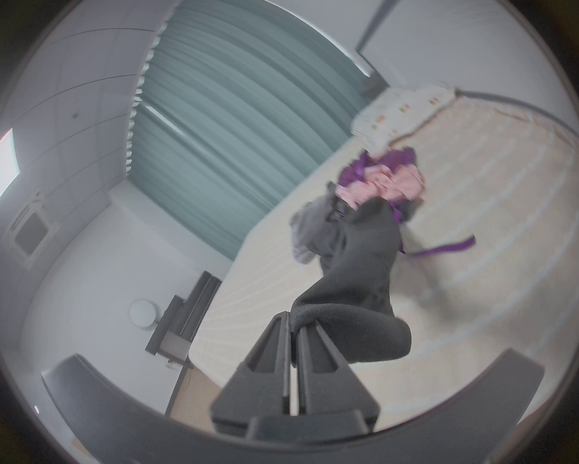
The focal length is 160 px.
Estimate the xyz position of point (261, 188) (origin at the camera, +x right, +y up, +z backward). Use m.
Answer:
(-0.338, 0.530, -1.841)

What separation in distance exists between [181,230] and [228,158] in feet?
5.94

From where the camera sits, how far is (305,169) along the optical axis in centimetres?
158.4

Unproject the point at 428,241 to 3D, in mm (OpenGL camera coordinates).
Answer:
(265, -17, -234)

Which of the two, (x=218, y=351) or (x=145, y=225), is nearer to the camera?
(x=218, y=351)

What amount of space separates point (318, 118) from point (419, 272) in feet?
4.95

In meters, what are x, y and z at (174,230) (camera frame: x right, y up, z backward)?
(-2.111, 0.039, -2.478)

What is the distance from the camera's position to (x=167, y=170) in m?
1.86

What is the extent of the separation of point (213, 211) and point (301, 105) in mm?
1831

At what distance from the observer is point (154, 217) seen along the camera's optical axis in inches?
90.13

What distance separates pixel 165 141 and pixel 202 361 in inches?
95.75

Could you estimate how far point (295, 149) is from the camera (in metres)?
1.46

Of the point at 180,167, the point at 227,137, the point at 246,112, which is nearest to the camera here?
the point at 246,112

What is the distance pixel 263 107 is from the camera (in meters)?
1.24

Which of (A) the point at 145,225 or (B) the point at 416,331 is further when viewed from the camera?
(A) the point at 145,225

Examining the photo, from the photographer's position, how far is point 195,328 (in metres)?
2.00

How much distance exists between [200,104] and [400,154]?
76.11 inches

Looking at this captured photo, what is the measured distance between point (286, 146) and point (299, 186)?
19.49 inches

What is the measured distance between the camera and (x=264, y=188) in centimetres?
183.9

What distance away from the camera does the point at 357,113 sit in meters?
1.13

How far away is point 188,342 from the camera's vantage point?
1.92m

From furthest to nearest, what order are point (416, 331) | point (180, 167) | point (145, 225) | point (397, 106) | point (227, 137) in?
1. point (145, 225)
2. point (180, 167)
3. point (227, 137)
4. point (397, 106)
5. point (416, 331)

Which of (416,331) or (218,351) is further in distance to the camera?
(218,351)
